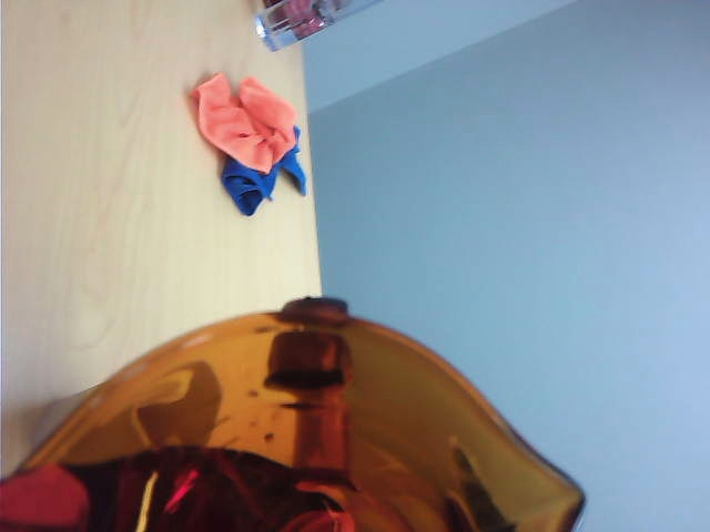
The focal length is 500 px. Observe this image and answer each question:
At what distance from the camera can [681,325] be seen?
60.20 inches

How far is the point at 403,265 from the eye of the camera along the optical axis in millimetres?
2030

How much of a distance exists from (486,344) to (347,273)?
0.665 meters

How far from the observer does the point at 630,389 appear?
1.522m

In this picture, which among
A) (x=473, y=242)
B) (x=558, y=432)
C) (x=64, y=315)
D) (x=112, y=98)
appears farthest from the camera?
(x=473, y=242)

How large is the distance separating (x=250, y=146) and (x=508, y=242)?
1435 mm

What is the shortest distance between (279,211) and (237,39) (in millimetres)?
266

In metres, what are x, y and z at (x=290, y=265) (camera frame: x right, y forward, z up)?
(-0.098, 0.695, -0.001)

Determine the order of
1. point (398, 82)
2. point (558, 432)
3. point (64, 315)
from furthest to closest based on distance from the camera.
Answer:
point (398, 82)
point (558, 432)
point (64, 315)

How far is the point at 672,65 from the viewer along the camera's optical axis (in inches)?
72.30

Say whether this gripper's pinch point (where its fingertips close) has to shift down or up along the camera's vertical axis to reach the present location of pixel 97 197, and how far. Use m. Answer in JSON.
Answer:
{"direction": "up", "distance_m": 0.091}

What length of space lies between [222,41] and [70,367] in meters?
0.513

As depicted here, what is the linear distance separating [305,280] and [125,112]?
337mm

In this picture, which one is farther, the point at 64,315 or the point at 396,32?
the point at 396,32

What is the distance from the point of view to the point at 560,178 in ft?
6.158

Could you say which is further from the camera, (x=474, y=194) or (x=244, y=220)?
(x=474, y=194)

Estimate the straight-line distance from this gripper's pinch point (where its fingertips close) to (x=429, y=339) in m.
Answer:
1.794

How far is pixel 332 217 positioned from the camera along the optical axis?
2294mm

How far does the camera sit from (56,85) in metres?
0.399

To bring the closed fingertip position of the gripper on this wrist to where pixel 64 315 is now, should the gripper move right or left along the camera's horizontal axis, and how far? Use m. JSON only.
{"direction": "left", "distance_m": 0.196}

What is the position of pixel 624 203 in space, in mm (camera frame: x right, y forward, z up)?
(901, 1741, 210)

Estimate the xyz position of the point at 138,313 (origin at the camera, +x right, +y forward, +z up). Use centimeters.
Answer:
(-18.2, 41.2, -4.0)

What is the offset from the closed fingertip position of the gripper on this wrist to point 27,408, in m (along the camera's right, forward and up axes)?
(-0.194, 0.212, -0.051)

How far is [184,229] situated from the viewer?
49.9 cm

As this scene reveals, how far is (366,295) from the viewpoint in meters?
2.047

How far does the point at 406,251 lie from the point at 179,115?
1.554 m

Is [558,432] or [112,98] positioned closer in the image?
[112,98]
